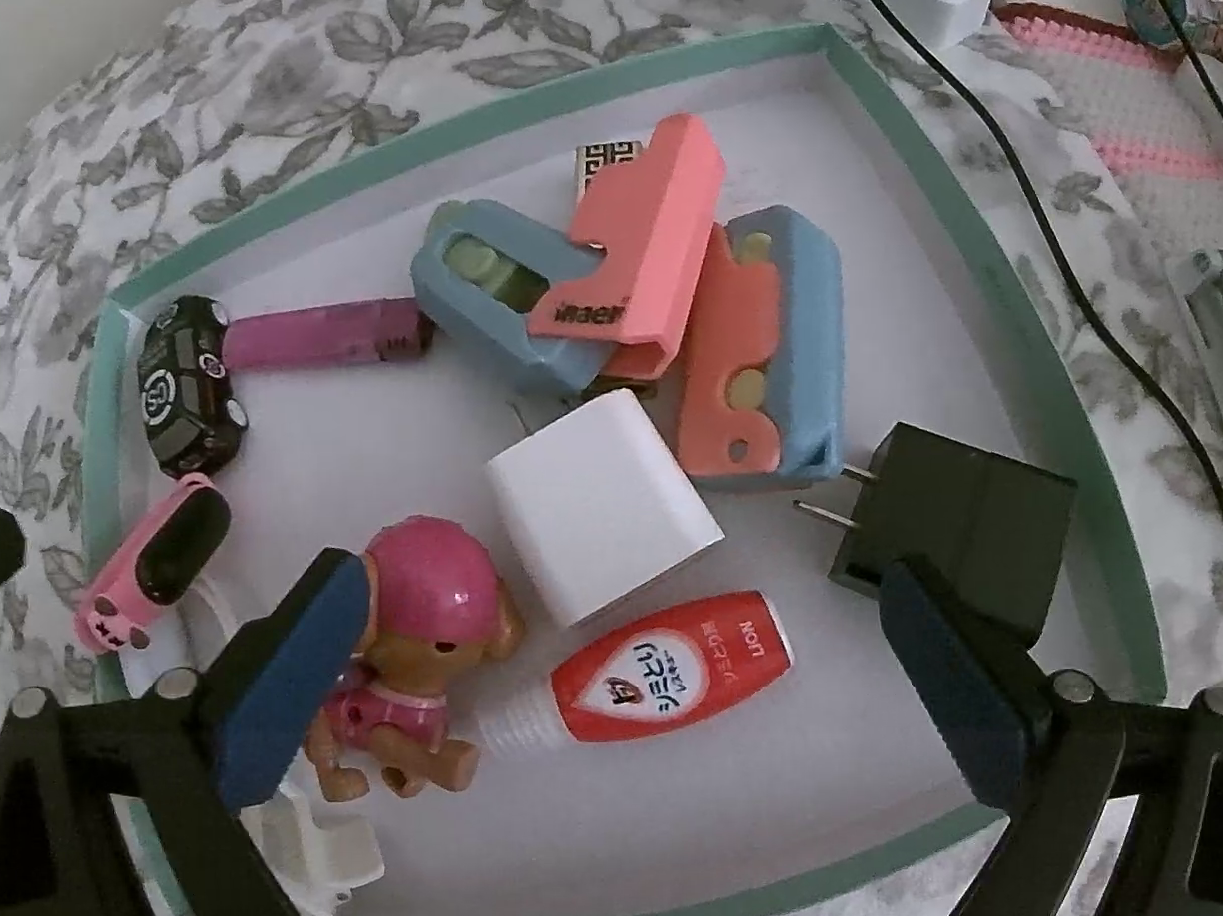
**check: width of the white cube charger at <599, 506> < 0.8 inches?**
No

